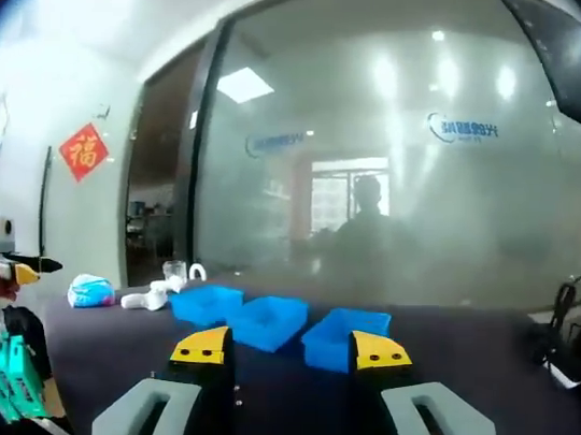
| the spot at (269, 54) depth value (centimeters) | 82.0 |
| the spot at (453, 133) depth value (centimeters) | 50.9 |
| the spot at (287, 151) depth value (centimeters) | 75.5 |
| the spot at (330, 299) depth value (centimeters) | 66.9 |
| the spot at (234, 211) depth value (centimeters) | 85.5 |
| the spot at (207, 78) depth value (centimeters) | 94.2 |
